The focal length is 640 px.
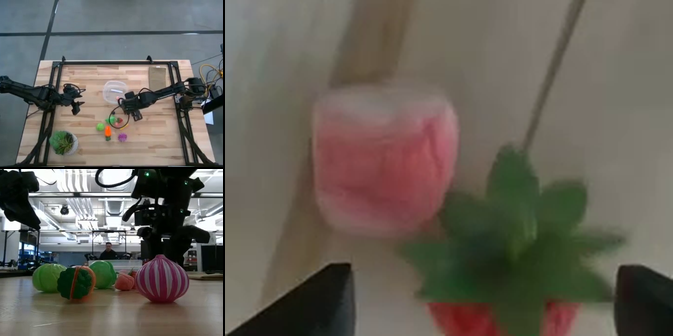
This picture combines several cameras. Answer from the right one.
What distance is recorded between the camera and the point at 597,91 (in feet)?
0.480

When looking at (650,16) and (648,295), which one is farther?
(650,16)

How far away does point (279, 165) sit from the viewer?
13.2 cm

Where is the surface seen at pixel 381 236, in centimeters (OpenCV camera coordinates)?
(-1.5, 1.5, 13.8)

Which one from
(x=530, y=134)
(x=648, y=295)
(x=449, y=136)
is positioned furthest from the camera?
(x=530, y=134)

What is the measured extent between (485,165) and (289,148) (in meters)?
0.042

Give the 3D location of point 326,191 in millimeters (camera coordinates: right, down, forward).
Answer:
(-23, 4, 121)

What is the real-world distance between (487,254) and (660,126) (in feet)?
0.183

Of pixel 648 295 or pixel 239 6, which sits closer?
pixel 648 295

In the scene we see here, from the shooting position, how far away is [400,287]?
14.1cm

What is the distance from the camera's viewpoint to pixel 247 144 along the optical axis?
13.0cm

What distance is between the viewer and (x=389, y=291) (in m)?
0.140

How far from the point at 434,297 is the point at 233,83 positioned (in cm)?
5.8

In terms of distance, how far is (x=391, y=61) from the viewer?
13.5cm

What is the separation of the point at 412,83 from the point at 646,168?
0.059m

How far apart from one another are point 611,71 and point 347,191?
68 millimetres

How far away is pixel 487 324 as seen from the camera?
0.122 metres

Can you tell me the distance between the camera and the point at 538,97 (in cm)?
14.3

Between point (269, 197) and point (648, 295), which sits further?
point (269, 197)

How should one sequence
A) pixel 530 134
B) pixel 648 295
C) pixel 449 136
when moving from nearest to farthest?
pixel 648 295 → pixel 449 136 → pixel 530 134

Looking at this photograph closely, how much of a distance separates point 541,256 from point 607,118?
0.131ft

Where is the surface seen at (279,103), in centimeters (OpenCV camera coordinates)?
(-3.5, -1.3, 13.0)

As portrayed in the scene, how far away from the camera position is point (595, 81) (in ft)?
0.479
